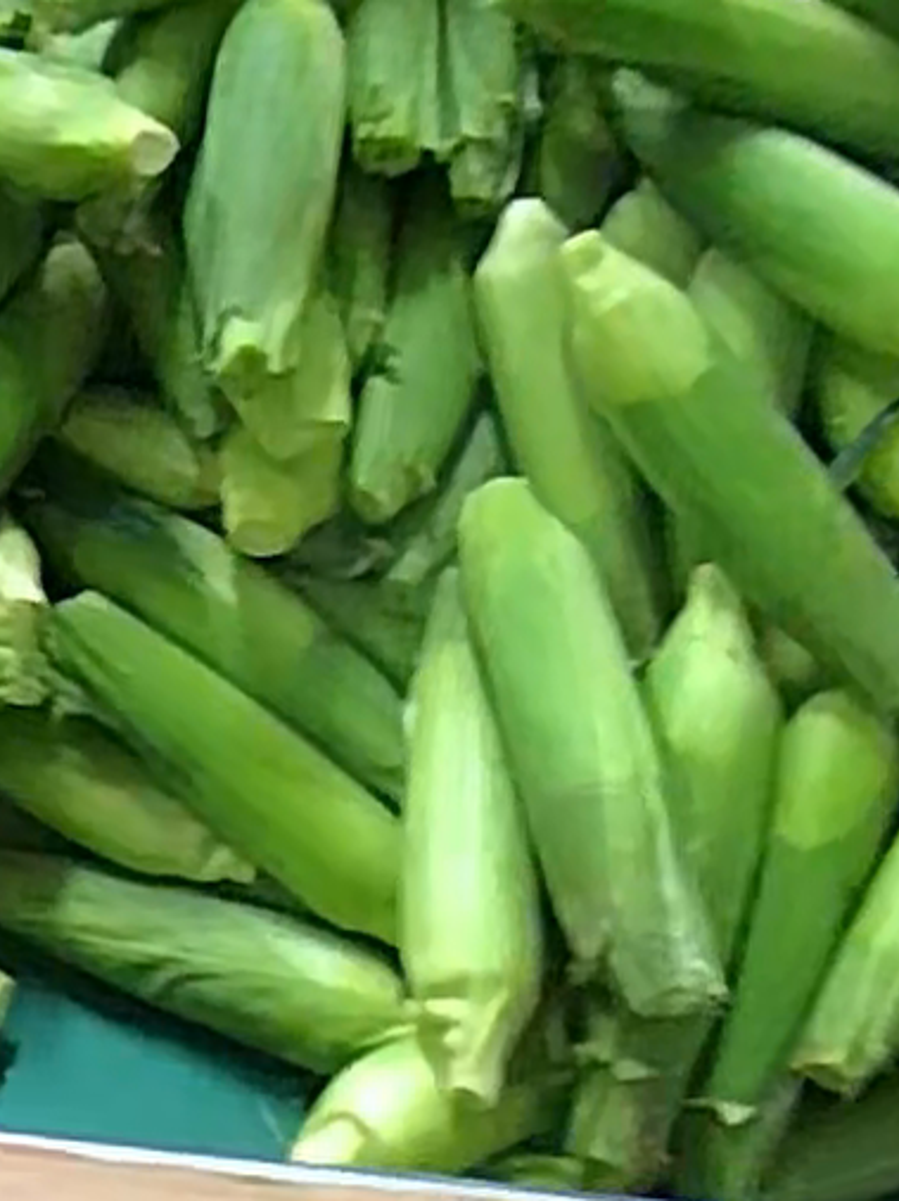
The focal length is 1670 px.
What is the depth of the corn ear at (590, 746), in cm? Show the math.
Opposite edges: (499, 479), (661, 1017)
Actual span ≈ 21.9 cm
Apparent span = √((661 - 499)² + (1017 - 479)²) = 562 px
Depth = focal length · actual span / apparent span = 1670 · 21.9 / 562 = 65.1 cm
